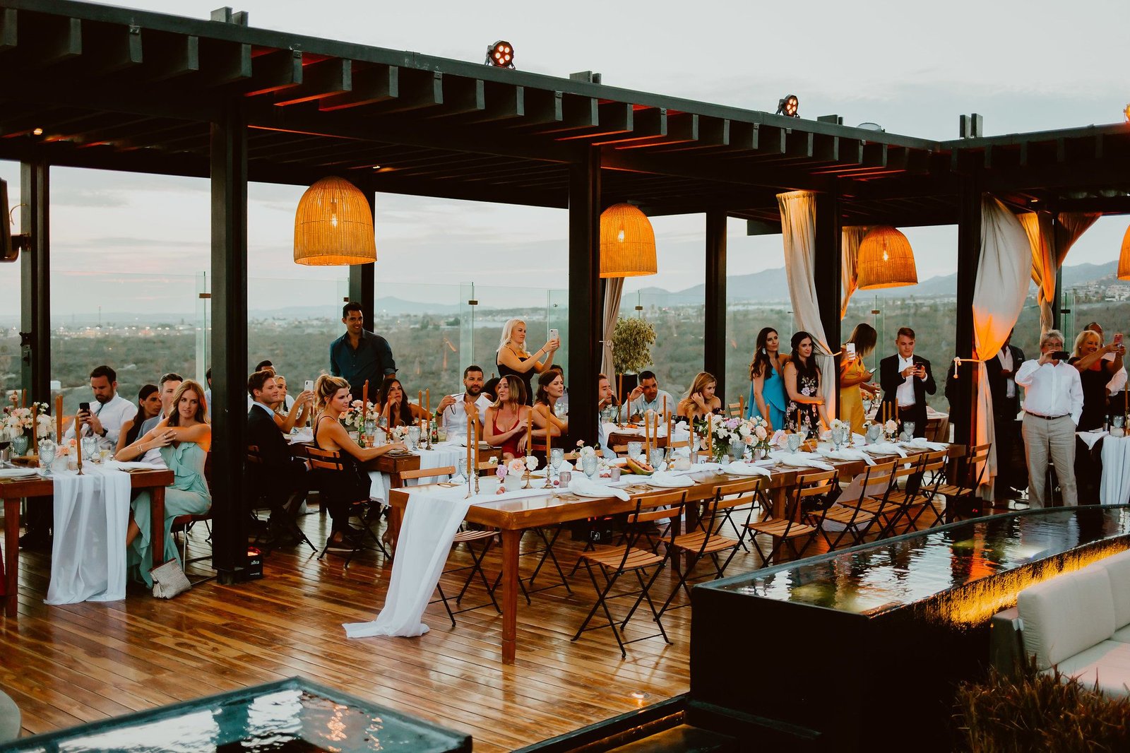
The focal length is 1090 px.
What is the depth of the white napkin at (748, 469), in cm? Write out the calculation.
Opposite edges: (721, 466), (771, 472)
Actual span ~ 33.8 cm
Span in pixels = sqrt((771 - 721)**2 + (472 - 466)**2) = 50 px
Distance = focal length * actual span / span in pixels = 1090 * 33.8 / 50 = 736.8 cm
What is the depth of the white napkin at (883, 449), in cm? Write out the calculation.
Opposite edges: (864, 450), (905, 449)
Actual span ~ 33.2 cm
Span in pixels = sqrt((905 - 864)**2 + (450 - 449)**2) = 41 px
Distance = focal length * actual span / span in pixels = 1090 * 33.2 / 41 = 882.6 cm
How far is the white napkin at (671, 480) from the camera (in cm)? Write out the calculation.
Opposite edges: (650, 478), (694, 482)
Actual span ~ 27.4 cm
Span in pixels = sqrt((694 - 650)**2 + (482 - 478)**2) = 44 px
Distance = focal length * actual span / span in pixels = 1090 * 27.4 / 44 = 678.8 cm
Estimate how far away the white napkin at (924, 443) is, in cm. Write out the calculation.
Opposite edges: (902, 440), (946, 449)
Actual span ~ 38.6 cm
Span in pixels = sqrt((946 - 902)**2 + (449 - 440)**2) = 45 px
Distance = focal length * actual span / span in pixels = 1090 * 38.6 / 45 = 935.0 cm
